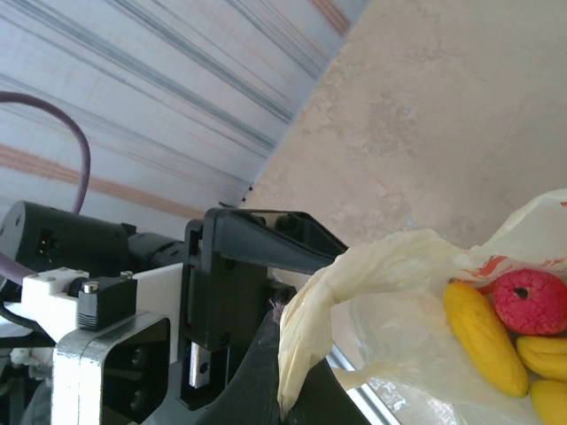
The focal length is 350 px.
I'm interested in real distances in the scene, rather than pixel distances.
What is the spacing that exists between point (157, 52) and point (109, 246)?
48.7cm

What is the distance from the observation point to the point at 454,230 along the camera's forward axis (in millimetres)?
454

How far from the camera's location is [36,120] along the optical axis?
0.549 m

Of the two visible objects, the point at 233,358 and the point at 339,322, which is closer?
the point at 233,358

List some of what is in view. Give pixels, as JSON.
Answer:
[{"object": "red fruit", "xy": [530, 301]}, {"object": "yellow banana", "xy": [483, 336]}]

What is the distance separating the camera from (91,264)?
20.4 cm

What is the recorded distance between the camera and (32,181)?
0.590m

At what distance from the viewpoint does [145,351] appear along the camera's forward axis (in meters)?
0.138

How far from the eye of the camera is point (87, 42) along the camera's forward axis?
0.531m

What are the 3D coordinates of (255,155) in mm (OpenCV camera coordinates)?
(-59, -127, 806)

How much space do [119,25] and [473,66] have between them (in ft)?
1.763

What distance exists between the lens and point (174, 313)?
182 mm

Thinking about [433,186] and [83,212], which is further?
[83,212]

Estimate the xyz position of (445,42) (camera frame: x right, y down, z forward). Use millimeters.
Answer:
(254, -261, 536)

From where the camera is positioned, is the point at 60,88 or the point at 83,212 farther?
the point at 83,212

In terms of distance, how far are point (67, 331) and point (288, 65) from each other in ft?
2.301

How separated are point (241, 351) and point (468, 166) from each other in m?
0.407

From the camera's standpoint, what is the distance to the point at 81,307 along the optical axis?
0.130 m
